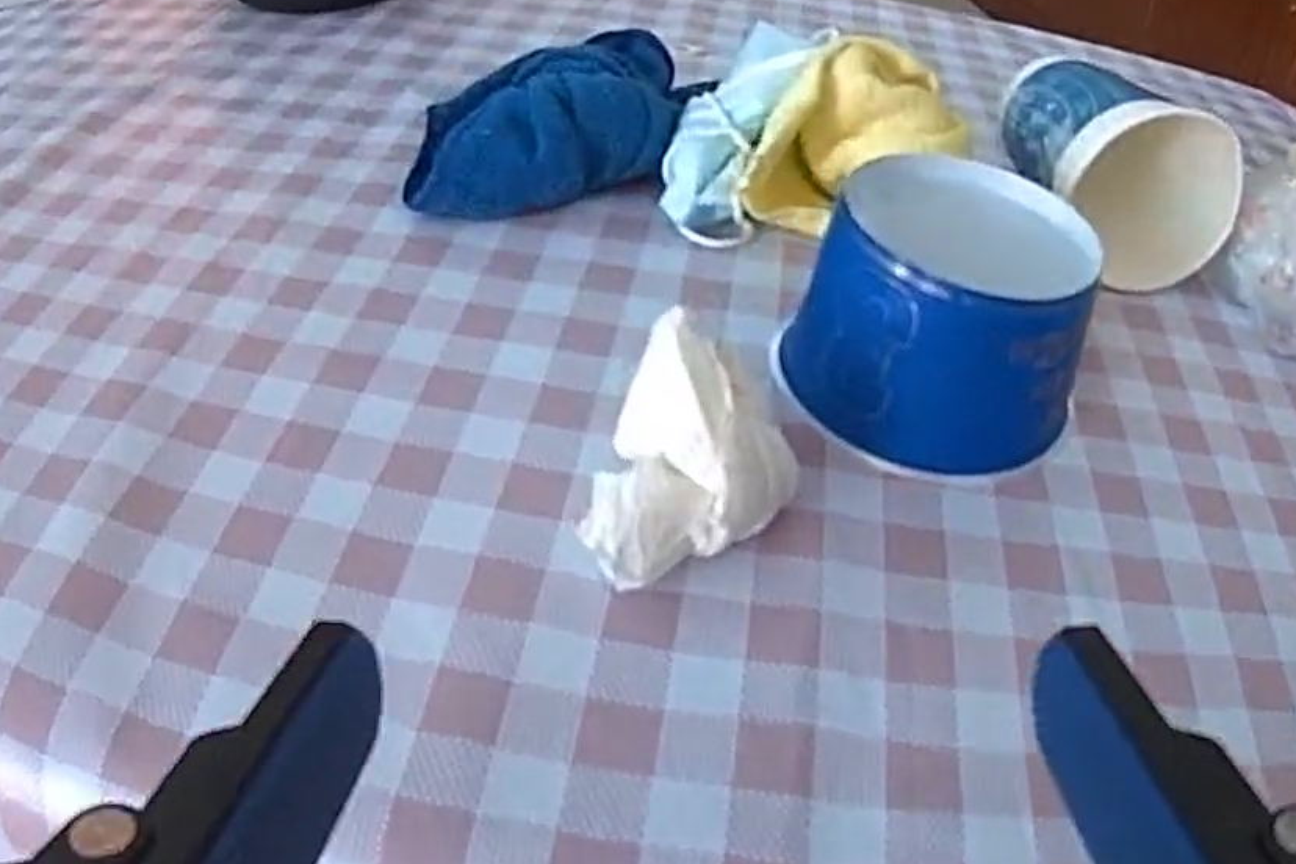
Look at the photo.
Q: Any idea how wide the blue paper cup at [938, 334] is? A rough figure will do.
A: ~3 in.
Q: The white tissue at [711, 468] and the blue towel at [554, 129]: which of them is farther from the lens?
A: The blue towel.
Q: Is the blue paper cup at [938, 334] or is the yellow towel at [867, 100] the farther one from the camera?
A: The yellow towel.
